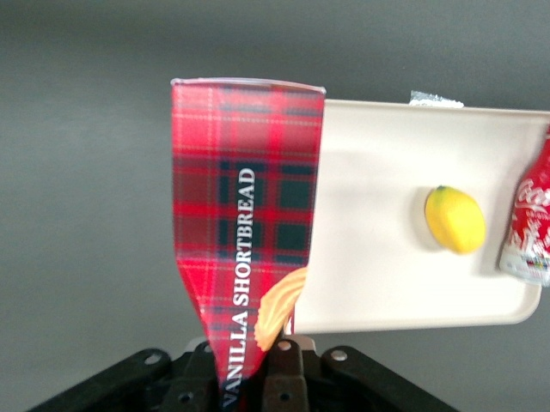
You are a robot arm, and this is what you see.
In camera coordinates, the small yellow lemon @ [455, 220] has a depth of 35.2 centimeters.
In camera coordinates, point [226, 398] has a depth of 10.0 centimeters.
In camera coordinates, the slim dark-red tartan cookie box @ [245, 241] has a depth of 9.3 centimeters.
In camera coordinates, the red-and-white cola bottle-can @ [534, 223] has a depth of 37.5 centimeters.
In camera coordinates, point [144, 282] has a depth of 36.9 centimeters.
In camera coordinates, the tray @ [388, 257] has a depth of 40.0 centimeters.
